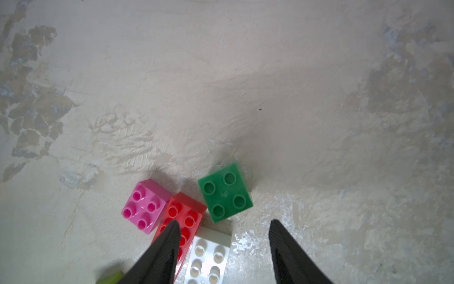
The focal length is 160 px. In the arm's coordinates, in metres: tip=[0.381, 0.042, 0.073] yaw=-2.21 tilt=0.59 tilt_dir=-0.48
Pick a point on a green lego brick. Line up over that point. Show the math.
Green lego brick: pixel (223, 186)
Spot straight below the gripper: (228, 219)
Offset right in the image ≈ -0.004 m
Offset up in the image ≈ 0.022 m
Image right, in the arm's axes = (cos(yaw), sin(yaw)) = (cos(-2.21), sin(-2.21)) = (-0.597, -0.803)
Image up, in the arm's axes = (-sin(yaw), cos(yaw)) = (0.803, -0.597)
Move = offset right × image right + offset up × image up = -0.004 × (-0.597, -0.803) + 0.022 × (0.803, -0.597) = (0.020, -0.010) m
Target = tip + move = (0.381, 0.042) + (0.020, -0.010) = (0.401, 0.032) m
Distance to move = √(0.020² + (-0.010)²) = 0.022 m
Lined up to begin with (within 0.02 m)? 0.022 ≥ 0.02, so no
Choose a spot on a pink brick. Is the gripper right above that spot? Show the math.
Pink brick: pixel (149, 199)
Spot straight below the gripper: (228, 219)
Offset right in the image ≈ -0.073 m
Offset up in the image ≈ 0.007 m
Image right, in the arm's axes = (cos(yaw), sin(yaw)) = (cos(-2.21), sin(-2.21)) = (-0.597, -0.803)
Image up, in the arm's axes = (-sin(yaw), cos(yaw)) = (0.803, -0.597)
Move = offset right × image right + offset up × image up = -0.073 × (-0.597, -0.803) + 0.007 × (0.803, -0.597) = (0.049, 0.054) m
Target = tip + move = (0.381, 0.042) + (0.049, 0.054) = (0.430, 0.096) m
Distance to move = √(0.049² + 0.054²) = 0.073 m
Lined up (within 0.02 m)? 0.073 ≥ 0.02, so no
